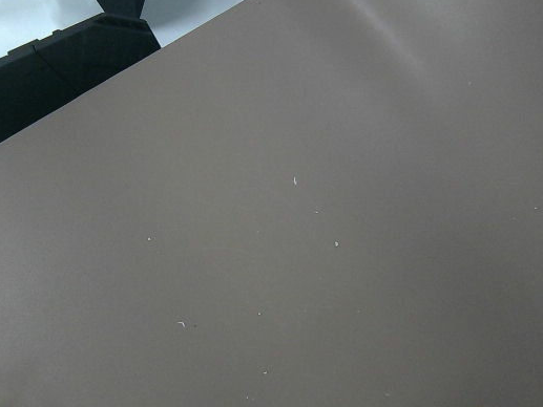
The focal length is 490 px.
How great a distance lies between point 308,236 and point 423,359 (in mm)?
142

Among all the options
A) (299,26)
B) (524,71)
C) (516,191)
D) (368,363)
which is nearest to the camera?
(368,363)

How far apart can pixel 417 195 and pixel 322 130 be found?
0.108 metres

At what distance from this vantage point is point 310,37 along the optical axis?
501 millimetres

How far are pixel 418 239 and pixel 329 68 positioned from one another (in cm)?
19.1

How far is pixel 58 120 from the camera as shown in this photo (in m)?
0.509

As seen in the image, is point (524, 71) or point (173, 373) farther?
point (524, 71)

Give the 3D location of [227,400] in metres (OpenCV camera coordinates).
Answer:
(-0.037, 0.166, 0.408)

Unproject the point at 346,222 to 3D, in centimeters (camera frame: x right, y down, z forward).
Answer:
(6.7, 1.8, 43.9)

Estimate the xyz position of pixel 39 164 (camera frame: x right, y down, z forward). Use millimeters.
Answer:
(-233, -39, 497)

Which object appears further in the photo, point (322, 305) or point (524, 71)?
point (524, 71)

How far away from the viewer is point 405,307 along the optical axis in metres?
0.411

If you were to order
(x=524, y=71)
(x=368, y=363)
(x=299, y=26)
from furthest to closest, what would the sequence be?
(x=299, y=26)
(x=524, y=71)
(x=368, y=363)

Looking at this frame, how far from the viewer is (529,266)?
1.339ft

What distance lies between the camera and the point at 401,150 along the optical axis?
0.453 metres

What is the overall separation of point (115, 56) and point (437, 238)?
1.237 feet

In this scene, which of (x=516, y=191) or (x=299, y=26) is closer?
(x=516, y=191)

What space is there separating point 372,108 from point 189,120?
180mm

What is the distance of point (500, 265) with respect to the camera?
1.350 feet

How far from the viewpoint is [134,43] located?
0.523 meters

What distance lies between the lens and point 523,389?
38.1 centimetres

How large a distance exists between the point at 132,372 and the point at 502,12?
0.488 m

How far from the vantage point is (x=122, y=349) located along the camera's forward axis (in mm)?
431
